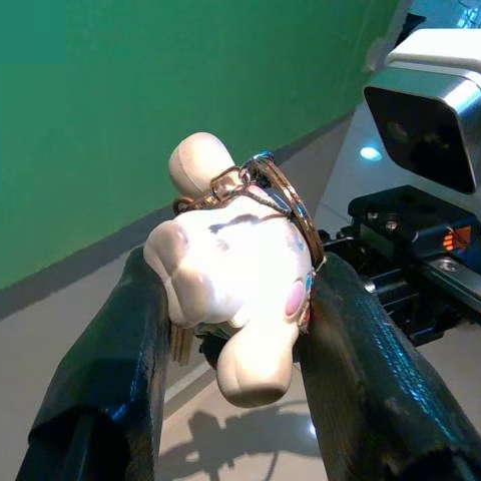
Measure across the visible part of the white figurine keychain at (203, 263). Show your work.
True span: about 3.7 cm
Opposite edges: (144, 246), (309, 294)
Span in pixels = sqrt((309 - 144)^2 + (294 - 246)^2) = 172 px
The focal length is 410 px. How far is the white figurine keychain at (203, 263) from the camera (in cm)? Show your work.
Depth = focal length * true span / span in pixels = 410 * 3.7 / 172 = 8.8 cm
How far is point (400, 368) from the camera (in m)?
0.062
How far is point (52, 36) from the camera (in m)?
0.255
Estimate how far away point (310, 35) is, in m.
0.427
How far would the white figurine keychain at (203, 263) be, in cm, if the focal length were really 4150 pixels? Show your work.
Depth = focal length * true span / span in pixels = 4150 * 3.7 / 172 = 89.3 cm
